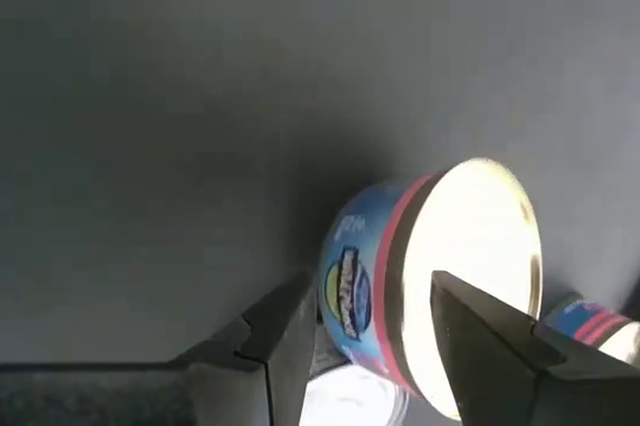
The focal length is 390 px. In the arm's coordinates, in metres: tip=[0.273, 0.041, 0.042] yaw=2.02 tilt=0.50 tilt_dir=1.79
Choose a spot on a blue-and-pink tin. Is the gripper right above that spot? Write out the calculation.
Blue-and-pink tin: pixel (375, 272)
Going straight down, the gripper lands at: (354, 256)
Error right in the image ≈ 0.004 m
Error up in the image ≈ -0.003 m
Image right, in the arm's axes = (cos(yaw), sin(yaw)) = (cos(2.02), sin(2.02)) = (-0.434, 0.901)
Image up, in the arm's axes = (-sin(yaw), cos(yaw)) = (-0.901, -0.434)
Move = error right · image right + error up · image up = 0.004 · (-0.434, 0.901) + (-0.003) · (-0.901, -0.434) = (0.001, 0.005) m
Goal = tip + move = (0.273, 0.041) + (0.001, 0.005) = (0.274, 0.046) m
Length of the move = √(0.001² + 0.005²) = 0.005 m
Lined up (within 0.02 m)? 0.005 < 0.02, so yes
